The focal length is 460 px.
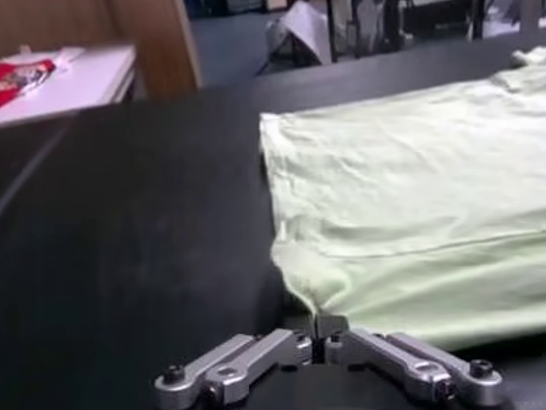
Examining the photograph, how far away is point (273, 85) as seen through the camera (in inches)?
24.52

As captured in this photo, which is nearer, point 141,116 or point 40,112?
point 141,116

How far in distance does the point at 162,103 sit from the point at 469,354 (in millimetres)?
527

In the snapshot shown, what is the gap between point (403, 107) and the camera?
18.76 inches

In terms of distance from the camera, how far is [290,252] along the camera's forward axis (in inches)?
11.29

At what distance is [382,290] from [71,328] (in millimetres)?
186

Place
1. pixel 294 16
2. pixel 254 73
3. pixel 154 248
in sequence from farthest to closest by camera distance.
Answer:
pixel 254 73 → pixel 294 16 → pixel 154 248

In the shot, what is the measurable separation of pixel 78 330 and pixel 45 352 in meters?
0.020

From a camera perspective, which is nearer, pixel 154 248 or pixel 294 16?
pixel 154 248

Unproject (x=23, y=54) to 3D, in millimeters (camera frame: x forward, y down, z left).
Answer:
(1027, -326, 540)

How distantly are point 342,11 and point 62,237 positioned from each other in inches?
141.83

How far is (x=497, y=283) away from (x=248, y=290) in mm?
143

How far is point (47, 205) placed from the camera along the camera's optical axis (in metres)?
0.434

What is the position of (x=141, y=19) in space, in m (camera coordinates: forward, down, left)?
(1.181, -0.466, 0.329)

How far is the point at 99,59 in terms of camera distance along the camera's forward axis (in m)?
0.990

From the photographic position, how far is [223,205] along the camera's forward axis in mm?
383

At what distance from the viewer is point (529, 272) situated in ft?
0.792

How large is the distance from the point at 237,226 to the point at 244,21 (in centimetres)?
564.6

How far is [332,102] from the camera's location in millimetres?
543

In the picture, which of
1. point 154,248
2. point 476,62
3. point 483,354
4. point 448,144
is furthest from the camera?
point 476,62

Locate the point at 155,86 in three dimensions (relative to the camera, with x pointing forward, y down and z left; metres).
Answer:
(1.267, -0.318, 0.315)

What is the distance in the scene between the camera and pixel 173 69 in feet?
3.752

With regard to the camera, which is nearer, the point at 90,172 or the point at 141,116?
the point at 90,172
